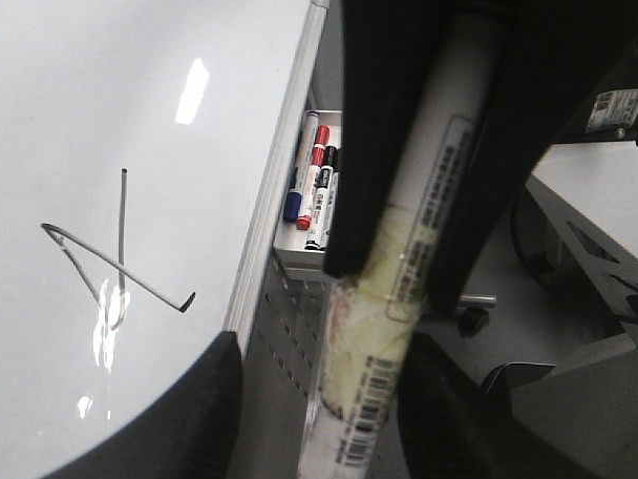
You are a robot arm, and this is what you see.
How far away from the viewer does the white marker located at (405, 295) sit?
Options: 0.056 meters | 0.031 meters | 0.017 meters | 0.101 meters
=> 0.101 meters
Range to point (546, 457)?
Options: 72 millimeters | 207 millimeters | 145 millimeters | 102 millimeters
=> 72 millimeters
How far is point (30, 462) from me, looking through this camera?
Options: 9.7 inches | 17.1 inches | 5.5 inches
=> 9.7 inches
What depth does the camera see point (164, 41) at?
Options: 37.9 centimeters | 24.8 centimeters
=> 37.9 centimeters
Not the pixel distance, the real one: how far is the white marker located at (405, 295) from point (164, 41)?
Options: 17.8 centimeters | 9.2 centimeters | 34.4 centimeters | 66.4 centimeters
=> 34.4 centimeters
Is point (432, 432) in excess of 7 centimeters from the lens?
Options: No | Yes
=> Yes
